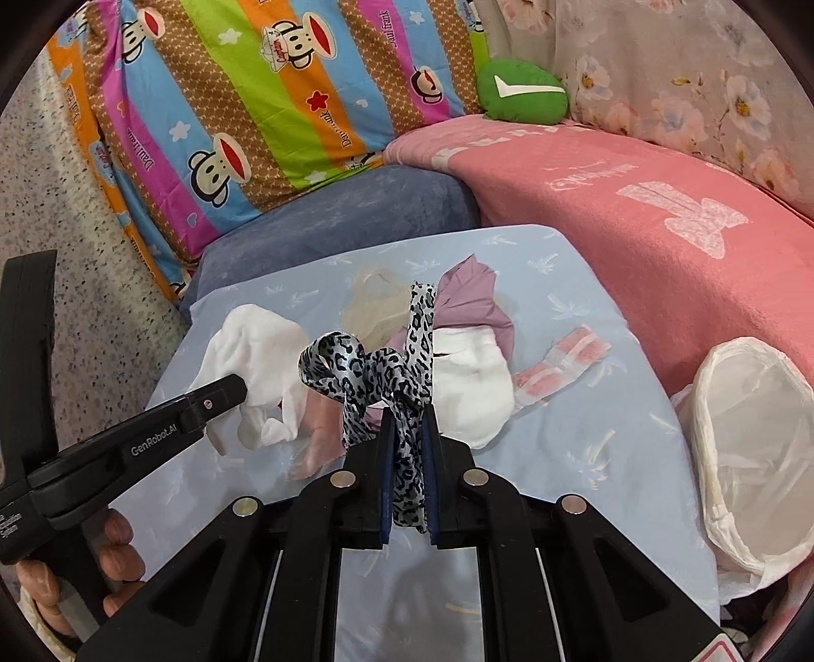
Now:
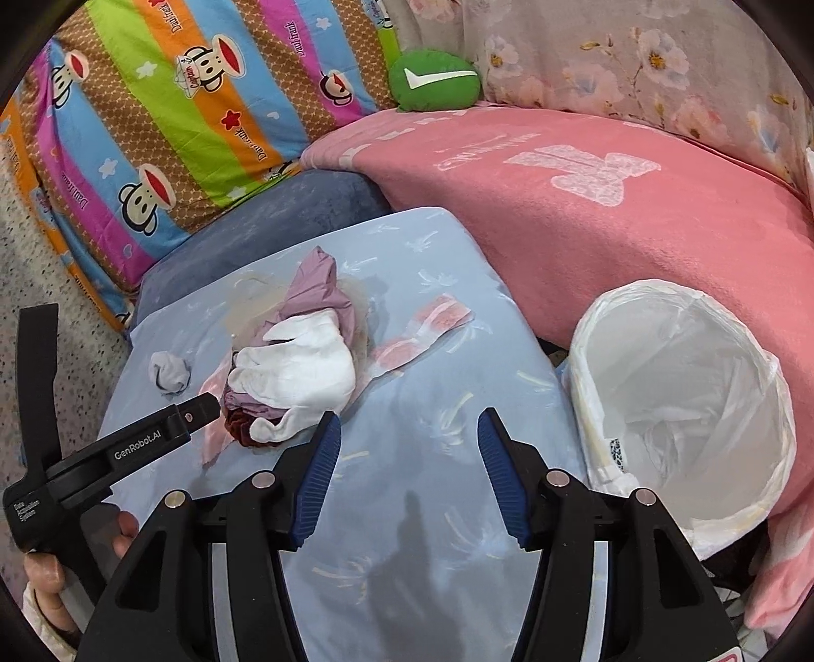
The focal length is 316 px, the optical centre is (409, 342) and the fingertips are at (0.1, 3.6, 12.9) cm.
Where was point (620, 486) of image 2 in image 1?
[726, 522]
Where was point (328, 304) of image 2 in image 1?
[487, 322]
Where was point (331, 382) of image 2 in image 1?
[493, 407]
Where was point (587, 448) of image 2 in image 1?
[704, 489]
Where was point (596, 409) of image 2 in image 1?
[714, 456]
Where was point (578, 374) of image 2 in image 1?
[703, 422]
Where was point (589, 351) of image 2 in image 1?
[708, 401]
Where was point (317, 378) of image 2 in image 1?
[477, 402]
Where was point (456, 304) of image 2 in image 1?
[598, 338]
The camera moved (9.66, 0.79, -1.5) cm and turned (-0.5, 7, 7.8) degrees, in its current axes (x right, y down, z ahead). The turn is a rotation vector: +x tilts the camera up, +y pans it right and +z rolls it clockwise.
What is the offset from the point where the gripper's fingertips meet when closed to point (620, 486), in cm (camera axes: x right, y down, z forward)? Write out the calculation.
Same point in image 1: (726, 522)
Lens distortion: too large to triangulate
Estimated depth ≈ 14.7 cm
Right of the camera ≈ 13.0 cm
Down from the camera ≈ 8.9 cm
Offset = (right, down, depth) − fingertips = (13.0, 8.9, 14.7) − (0.1, 3.6, 12.9) = (12.9, 5.3, 1.8) cm
Between the fingers? no
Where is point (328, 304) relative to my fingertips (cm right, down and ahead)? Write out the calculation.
Same point in image 1: (487, 322)
Lens distortion: small
Without the rotation = (487, 322) rotated by (0.5, -7, -7.8) degrees = (444, 312)
Disparity in x = 444 − 328 = 116 px
Pixels from centre = 444 − 409 = 35 px
Depth = (focal length × move right − pixels from centre × move ahead) / disparity = (316 × 9.66 − 35 × (-1.5)) / 116 = (3052.56 − (-52.5)) / 116 = 3105.06 / 116 = 26.8 cm
Right of the camera ≈ -7.0 cm
Down from the camera ≈ -3.3 cm
Offset = (right, down, depth) − fingertips = (-7.0, -3.3, 26.8) − (0.1, 3.6, 12.9) = (-7.1, -6.9, 13.9) cm
Between the fingers? no
